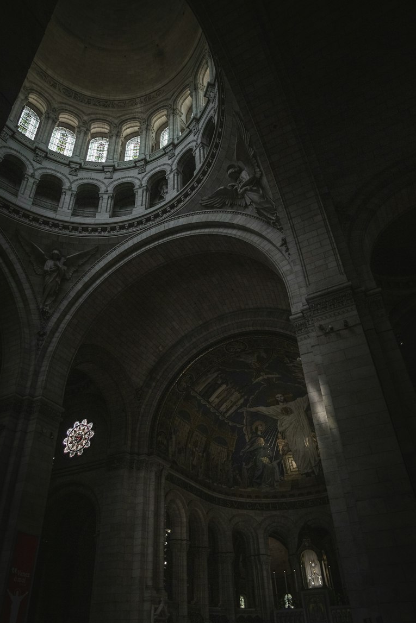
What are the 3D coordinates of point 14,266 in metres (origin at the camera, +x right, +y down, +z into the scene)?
(-7.07, -1.62, 16.40)

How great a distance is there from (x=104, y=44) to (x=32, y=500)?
72.1 ft

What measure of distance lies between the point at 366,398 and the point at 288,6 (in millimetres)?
9977

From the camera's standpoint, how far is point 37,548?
13086mm

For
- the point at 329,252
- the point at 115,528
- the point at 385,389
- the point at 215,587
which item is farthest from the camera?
the point at 215,587

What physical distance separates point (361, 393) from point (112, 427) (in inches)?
544

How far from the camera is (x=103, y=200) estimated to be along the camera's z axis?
2004cm

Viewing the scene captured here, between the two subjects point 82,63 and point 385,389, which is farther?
point 82,63

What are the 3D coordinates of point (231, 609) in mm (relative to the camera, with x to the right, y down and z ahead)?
(1151, 14723, 21896)

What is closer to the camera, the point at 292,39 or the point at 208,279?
the point at 292,39

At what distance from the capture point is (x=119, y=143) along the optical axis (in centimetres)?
2274

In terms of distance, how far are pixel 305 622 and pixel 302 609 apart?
59 centimetres

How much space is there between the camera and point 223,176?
52.6 ft

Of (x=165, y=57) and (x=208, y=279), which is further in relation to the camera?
(x=165, y=57)

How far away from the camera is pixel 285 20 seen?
11.9 m

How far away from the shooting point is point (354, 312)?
10.9 meters

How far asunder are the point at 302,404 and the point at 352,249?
13.8m

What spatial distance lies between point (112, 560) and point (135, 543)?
1046mm

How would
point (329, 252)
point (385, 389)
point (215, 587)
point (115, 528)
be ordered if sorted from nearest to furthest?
point (385, 389) → point (329, 252) → point (115, 528) → point (215, 587)

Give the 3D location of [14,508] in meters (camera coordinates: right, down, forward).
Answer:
(-5.70, 5.81, 12.99)

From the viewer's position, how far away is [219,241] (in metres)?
16.3

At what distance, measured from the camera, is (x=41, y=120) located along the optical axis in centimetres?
2148

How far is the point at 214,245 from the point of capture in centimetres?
1661
